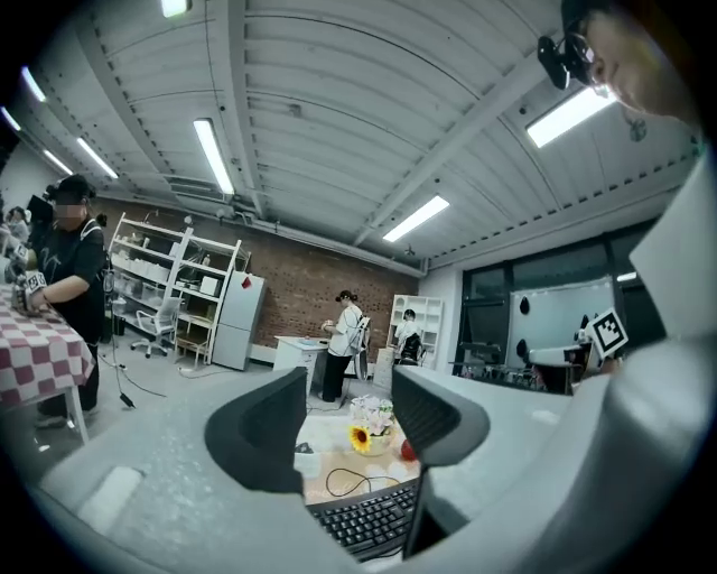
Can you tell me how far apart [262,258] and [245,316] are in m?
1.264

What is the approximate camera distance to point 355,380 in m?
3.187

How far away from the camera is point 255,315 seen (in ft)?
8.078

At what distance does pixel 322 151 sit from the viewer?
1628mm

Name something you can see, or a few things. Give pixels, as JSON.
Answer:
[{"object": "keyboard", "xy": [364, 520]}]

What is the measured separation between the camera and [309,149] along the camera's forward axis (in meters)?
1.605

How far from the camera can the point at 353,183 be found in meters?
2.064

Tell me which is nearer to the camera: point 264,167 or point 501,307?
point 264,167

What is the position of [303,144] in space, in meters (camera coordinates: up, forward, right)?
(1.573, 1.532, -0.584)

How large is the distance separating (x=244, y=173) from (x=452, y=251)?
3905 mm

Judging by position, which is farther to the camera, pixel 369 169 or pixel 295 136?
pixel 369 169

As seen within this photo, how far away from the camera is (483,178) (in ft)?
4.838

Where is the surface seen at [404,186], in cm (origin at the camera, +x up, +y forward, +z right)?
(113.5, 176.6, 57.6)

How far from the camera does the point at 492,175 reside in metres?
1.384

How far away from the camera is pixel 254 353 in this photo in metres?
2.764

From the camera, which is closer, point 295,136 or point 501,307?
point 295,136

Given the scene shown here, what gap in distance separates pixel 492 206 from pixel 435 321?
2.215 metres

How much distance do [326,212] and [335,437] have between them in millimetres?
2997
